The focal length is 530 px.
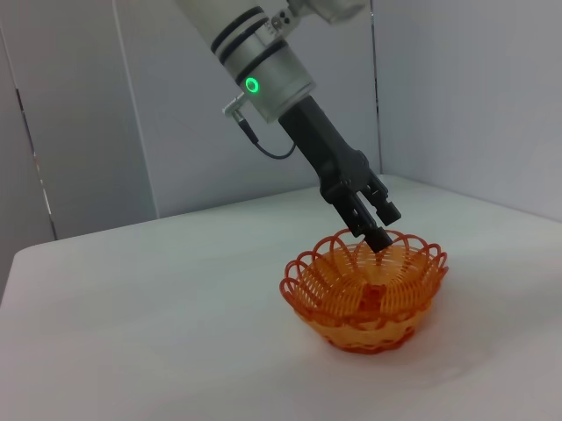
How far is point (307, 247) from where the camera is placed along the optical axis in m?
0.616

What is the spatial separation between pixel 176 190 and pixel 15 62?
0.424m

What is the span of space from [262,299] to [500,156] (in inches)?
14.44

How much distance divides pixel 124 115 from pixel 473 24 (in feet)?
2.199

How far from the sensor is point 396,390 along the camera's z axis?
0.344 metres

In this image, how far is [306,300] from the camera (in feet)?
1.406

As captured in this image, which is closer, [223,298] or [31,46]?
[223,298]

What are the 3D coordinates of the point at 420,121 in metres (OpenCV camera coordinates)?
(0.200, -0.136, 0.802)

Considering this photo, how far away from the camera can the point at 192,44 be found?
784mm

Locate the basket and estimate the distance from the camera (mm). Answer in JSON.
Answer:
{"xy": [364, 290], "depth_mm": 425}

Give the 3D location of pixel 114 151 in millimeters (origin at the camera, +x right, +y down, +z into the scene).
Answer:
(-341, -120, 1059)

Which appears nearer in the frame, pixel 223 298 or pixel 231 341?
pixel 231 341

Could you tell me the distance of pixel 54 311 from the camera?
52.0cm

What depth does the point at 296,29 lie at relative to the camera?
32.65 inches

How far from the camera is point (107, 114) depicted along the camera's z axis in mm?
1038

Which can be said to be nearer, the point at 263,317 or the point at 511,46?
the point at 263,317

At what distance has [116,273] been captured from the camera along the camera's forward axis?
604mm

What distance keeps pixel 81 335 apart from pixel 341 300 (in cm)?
22.9
